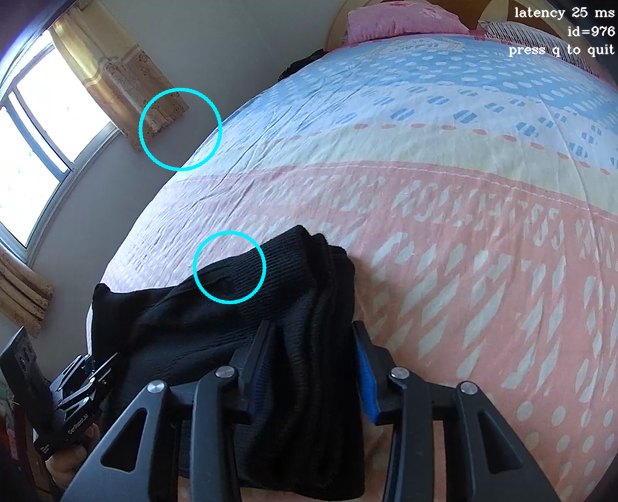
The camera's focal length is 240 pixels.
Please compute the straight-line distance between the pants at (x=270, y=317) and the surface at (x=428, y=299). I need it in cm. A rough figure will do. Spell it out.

nine centimetres

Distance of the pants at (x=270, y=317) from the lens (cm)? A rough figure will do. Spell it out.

twelve centimetres

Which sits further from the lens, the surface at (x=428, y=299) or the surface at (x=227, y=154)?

the surface at (x=227, y=154)

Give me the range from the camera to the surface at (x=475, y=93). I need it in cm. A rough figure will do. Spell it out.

twenty centimetres

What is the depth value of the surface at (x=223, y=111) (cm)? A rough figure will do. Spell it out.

one hundred twenty-two centimetres

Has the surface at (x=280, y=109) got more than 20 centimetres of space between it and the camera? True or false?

true

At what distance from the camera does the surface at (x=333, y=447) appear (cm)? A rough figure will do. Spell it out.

nine centimetres

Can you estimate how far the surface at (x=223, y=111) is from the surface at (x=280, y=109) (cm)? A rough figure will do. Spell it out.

one hundred eighteen centimetres

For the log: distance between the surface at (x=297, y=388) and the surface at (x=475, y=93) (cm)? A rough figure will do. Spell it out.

thirty-eight centimetres

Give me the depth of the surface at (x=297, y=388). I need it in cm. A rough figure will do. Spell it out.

ten centimetres

